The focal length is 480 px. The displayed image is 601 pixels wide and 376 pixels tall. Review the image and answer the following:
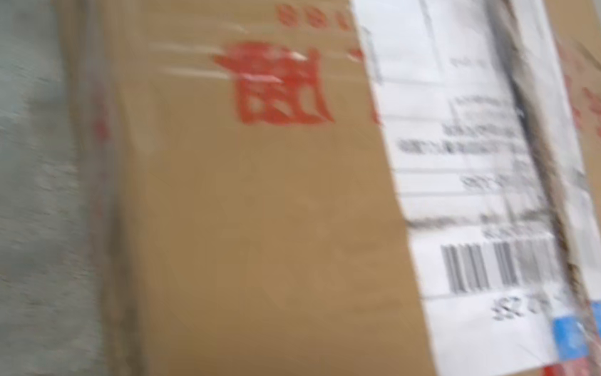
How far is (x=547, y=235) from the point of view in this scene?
0.413 ft

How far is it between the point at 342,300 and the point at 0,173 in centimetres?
16.8

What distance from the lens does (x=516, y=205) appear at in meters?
0.127

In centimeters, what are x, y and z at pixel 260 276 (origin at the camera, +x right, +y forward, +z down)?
(-0.8, 9.8, 1.7)

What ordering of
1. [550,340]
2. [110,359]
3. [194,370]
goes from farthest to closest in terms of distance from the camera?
[110,359] → [550,340] → [194,370]

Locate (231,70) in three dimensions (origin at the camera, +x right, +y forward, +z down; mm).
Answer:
(-14, 118, -23)

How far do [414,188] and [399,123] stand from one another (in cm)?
1.7

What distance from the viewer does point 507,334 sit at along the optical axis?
109 mm

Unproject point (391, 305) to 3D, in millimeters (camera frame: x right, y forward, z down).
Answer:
(20, 103, 25)

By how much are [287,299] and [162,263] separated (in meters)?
0.024

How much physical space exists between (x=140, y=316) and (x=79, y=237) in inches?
5.30

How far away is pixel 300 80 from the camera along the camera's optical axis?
0.122m

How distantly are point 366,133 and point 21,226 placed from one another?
152 millimetres

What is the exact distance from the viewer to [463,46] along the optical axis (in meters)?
0.144

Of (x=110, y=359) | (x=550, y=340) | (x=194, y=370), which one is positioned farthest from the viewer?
(x=110, y=359)

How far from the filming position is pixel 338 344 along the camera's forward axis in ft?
0.315

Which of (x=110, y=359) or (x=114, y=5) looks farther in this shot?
(x=110, y=359)

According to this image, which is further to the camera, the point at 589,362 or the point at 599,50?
the point at 599,50

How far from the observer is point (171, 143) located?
0.106 meters

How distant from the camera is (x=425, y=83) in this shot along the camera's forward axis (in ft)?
0.442

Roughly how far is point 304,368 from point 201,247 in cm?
3.0

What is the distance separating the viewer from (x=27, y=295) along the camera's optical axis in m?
0.196

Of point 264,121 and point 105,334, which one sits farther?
point 105,334
